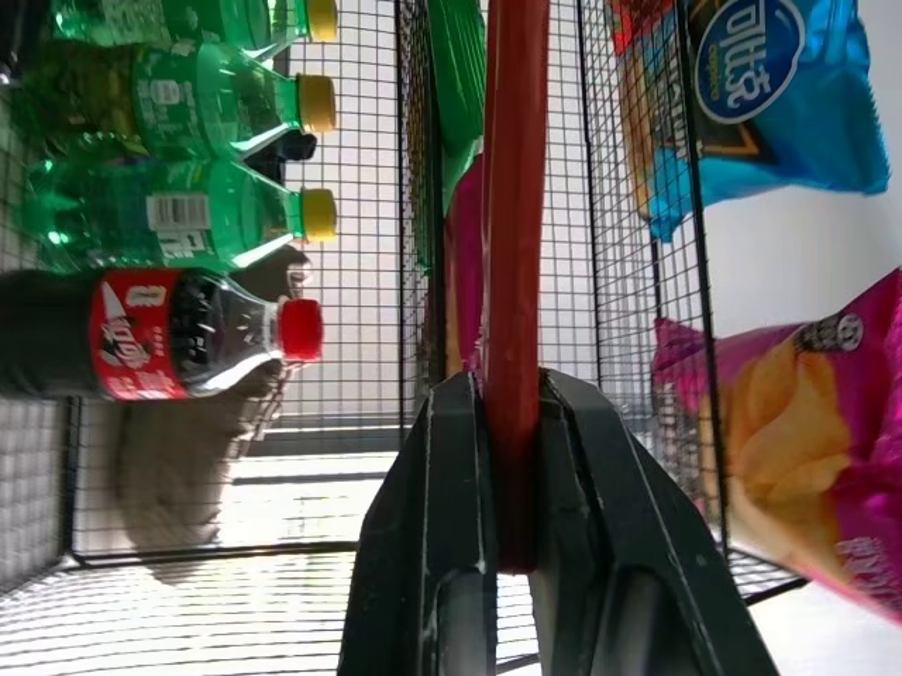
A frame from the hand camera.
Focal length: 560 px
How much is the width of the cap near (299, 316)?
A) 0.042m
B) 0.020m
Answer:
B
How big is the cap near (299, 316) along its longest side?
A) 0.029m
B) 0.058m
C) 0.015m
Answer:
A
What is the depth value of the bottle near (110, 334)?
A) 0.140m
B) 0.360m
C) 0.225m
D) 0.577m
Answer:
C
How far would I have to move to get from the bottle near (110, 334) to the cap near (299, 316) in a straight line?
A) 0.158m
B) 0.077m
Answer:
B
